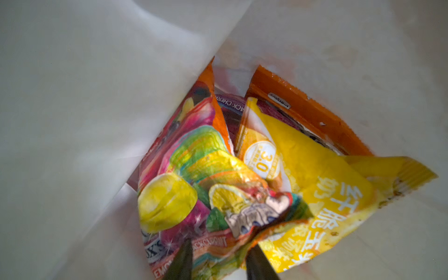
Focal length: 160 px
offset from gripper axis to the small glossy yellow packet = 8.9 centimetres to the right; 2.0 centimetres up
the small glossy yellow packet forward separation from the gripper tips along the gripper's pointing direction = 2.5 centimetres
